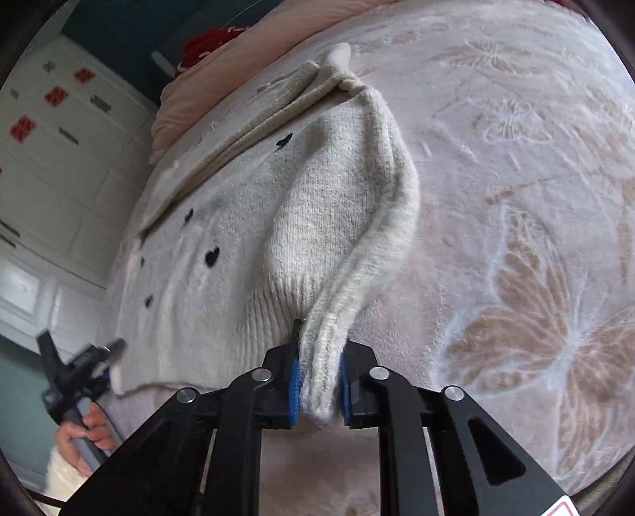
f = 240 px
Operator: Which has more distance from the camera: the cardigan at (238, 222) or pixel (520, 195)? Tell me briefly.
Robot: The farther one is the cardigan at (238, 222).
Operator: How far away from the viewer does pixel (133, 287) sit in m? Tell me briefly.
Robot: 0.318 m or so.
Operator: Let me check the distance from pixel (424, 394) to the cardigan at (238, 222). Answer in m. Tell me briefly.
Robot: approx 0.175 m
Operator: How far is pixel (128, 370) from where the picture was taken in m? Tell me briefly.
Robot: Approximately 0.224 m.
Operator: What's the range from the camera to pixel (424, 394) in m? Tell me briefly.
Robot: About 0.069 m.
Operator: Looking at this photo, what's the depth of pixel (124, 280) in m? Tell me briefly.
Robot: The camera is 0.385 m from pixel (124, 280).
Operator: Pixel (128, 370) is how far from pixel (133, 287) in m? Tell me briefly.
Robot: Best guess: 0.147 m.
